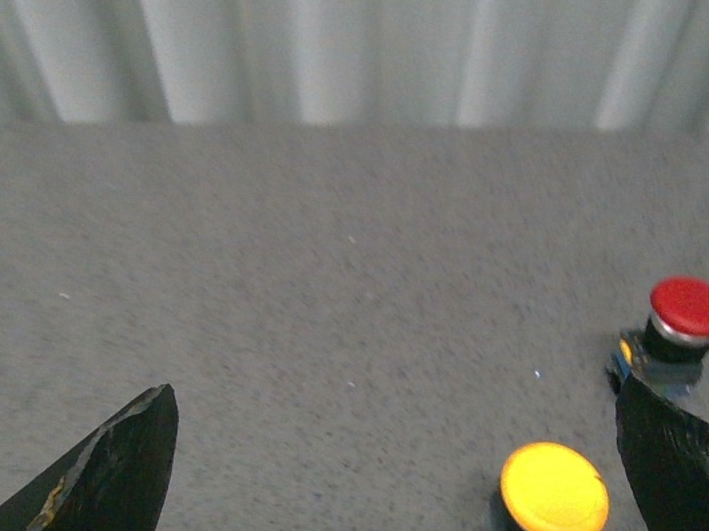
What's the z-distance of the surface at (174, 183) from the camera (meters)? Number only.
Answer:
0.498
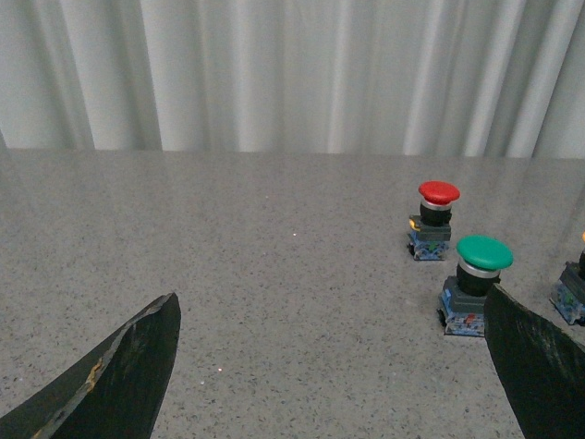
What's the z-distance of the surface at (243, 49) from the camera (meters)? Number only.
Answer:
0.589
